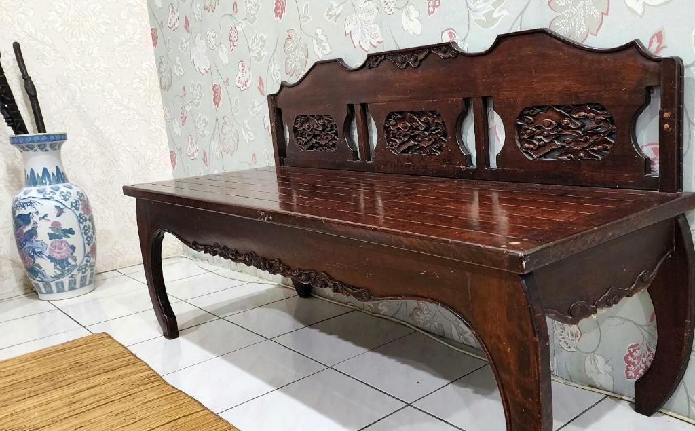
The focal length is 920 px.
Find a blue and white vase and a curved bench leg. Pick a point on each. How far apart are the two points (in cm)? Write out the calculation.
Blue and white vase: pixel (53, 221), depth ≈ 314.7 cm
Curved bench leg: pixel (155, 270), depth ≈ 273.7 cm
Difference in the image plane ≈ 45.8 cm
Depth difference = 314.7 - 273.7 = 41.0 cm
Total distance = sqrt(difference in the image plane^2 + depth difference^2) = sqrt(45.8^2 + 41.0^2) = 61.5 cm
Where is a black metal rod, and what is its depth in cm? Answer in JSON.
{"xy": [30, 89], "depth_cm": 322.3}
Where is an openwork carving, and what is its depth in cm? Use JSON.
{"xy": [282, 269], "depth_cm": 217.7}
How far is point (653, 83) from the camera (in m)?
1.99
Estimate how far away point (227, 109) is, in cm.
327.8
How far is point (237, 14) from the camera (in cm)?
309.7
